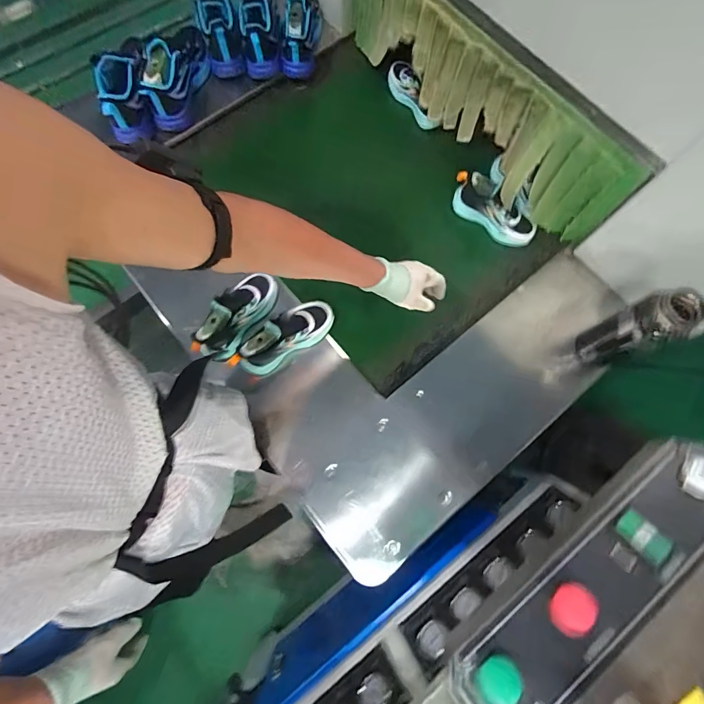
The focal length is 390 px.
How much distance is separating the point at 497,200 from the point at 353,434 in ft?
1.841

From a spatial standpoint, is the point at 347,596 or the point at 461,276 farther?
the point at 347,596

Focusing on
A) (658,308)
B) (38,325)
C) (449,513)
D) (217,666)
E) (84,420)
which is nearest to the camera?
(38,325)

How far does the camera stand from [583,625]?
0.401 m

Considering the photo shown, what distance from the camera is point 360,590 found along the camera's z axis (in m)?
1.155

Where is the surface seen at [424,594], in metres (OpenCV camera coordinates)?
(0.143, 0.475, 0.756)

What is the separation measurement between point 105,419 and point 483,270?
0.782 metres

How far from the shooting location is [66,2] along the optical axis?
0.978 m

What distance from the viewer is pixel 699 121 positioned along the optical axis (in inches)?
22.01

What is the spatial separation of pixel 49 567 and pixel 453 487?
2.006ft

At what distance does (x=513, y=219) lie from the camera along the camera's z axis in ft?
2.761

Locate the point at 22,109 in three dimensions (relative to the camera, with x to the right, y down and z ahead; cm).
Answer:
(-18.8, -13.8, 22.0)

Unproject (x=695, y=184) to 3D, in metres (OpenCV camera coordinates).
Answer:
(0.537, -0.262, 0.603)

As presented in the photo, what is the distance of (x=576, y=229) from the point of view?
808mm

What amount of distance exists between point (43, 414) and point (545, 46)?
1.091 meters

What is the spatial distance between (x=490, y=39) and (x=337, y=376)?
683 millimetres

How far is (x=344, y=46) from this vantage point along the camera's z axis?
3.207 feet

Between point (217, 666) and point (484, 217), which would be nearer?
point (484, 217)

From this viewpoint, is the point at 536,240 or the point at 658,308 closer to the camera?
the point at 658,308

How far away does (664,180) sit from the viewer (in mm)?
635

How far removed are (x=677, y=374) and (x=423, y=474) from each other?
77.1cm

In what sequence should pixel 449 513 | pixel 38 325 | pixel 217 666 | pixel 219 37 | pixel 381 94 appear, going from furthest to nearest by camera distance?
1. pixel 217 666
2. pixel 381 94
3. pixel 219 37
4. pixel 449 513
5. pixel 38 325

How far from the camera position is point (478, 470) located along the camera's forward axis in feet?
2.370
